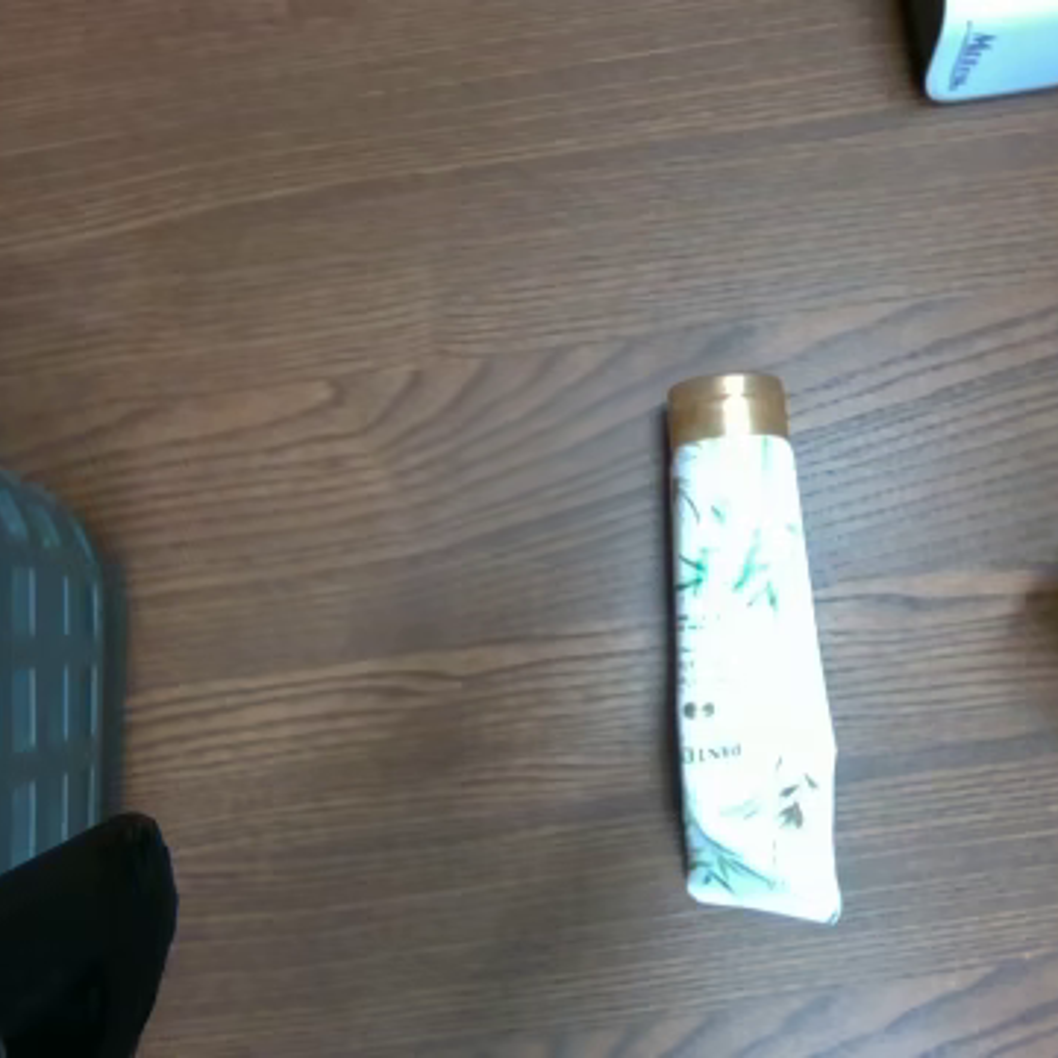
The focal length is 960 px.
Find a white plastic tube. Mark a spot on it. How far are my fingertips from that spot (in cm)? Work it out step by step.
Where the fingertips would meet: pixel (644, 870), depth ~ 9.5 cm
White plastic tube: pixel (750, 680), depth ~ 35.6 cm
Ahead = object depth - fingertip depth = 35.6 - 9.5 = 26.1 cm
Right of the fingertips ~ 3.7 cm
Down from the fingertips ~ 2.1 cm
Distance = sqrt(ahead**2 + right**2 + down**2) = sqrt(26.1**2 + 3.7**2 + 2.1**2) = 26.4 cm
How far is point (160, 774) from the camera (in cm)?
38.9
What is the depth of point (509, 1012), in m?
0.38
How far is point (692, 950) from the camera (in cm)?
38.4
